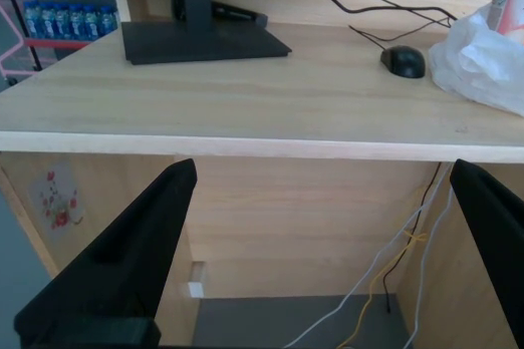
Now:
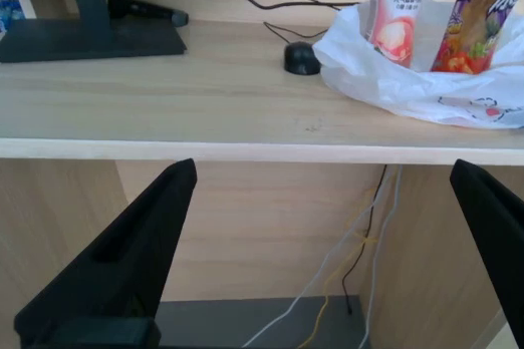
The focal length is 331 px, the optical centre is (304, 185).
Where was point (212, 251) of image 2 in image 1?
[259, 249]
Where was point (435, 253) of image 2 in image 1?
hidden
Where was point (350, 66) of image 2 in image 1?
[495, 71]
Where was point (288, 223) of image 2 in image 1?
[337, 222]
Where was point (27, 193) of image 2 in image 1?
[122, 190]
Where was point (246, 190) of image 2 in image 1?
[301, 189]
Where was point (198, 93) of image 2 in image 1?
[331, 95]
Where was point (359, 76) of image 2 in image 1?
[501, 81]
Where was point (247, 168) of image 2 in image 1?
[304, 168]
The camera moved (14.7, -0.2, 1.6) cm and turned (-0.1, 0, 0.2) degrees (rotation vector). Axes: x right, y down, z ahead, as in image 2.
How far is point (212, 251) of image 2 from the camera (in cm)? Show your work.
In image 1: (259, 249)
Lens distortion: small
With the camera's turn undone = (259, 249) rotated by (0.1, 0, -0.2) degrees = (259, 249)
Shift in x = 259 - 212 = 47 px
Pixels from centre = 259 - 304 = -45 px
Depth = (focal length * move right - pixels from centre * move ahead) / shift = (331 * 14.7 - (-45) * 1.6) / 47 = (4865.7 - (-72)) / 47 = 4937.7 / 47 = 105.1 cm
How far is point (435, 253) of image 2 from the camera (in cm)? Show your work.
In image 1: hidden, so can't triangulate
Depth by eye: about 69.5 cm
